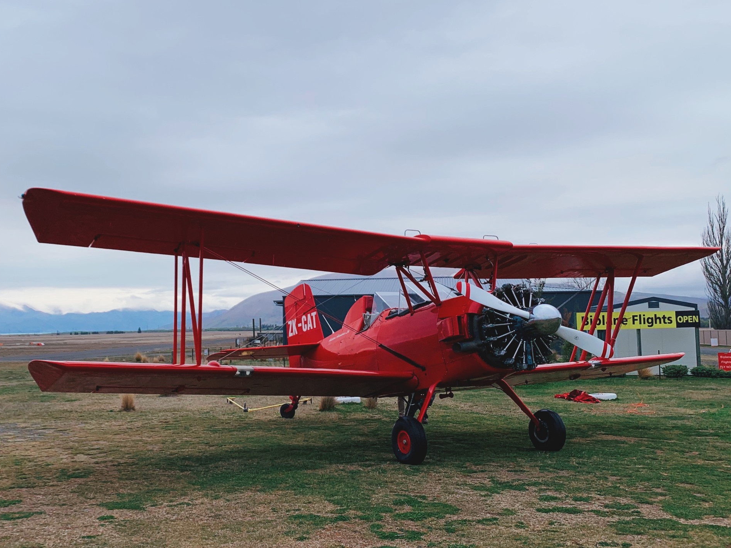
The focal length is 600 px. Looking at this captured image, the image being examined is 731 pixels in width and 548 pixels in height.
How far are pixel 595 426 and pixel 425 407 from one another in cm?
444

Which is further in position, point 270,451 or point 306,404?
point 306,404

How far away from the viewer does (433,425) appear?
1180 centimetres

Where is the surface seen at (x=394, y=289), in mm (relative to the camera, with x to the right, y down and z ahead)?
(2108, 1130, 43225)

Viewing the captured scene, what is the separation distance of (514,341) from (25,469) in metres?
6.62

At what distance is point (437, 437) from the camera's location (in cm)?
1035

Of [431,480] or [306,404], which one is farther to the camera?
[306,404]

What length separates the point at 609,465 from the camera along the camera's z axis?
7.73 m

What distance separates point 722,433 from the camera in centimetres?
1013

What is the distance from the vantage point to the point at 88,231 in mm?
7720

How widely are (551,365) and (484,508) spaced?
197 inches

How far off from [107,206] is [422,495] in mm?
4781

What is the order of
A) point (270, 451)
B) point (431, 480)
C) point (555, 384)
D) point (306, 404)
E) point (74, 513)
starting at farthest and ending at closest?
point (555, 384) > point (306, 404) > point (270, 451) > point (431, 480) > point (74, 513)

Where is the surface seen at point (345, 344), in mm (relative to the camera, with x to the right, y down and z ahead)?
(-368, 1291, 10999)

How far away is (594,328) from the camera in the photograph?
10.3m

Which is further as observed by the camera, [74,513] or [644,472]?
[644,472]

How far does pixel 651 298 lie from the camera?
81.2ft

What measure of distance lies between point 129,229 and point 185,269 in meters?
0.88

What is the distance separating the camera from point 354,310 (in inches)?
432

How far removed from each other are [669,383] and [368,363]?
13972 millimetres

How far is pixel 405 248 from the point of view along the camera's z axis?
28.6 ft

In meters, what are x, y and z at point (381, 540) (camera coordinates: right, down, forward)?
(0.13, 2.18, 4.89)

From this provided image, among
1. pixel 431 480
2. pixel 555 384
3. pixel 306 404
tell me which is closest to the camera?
pixel 431 480
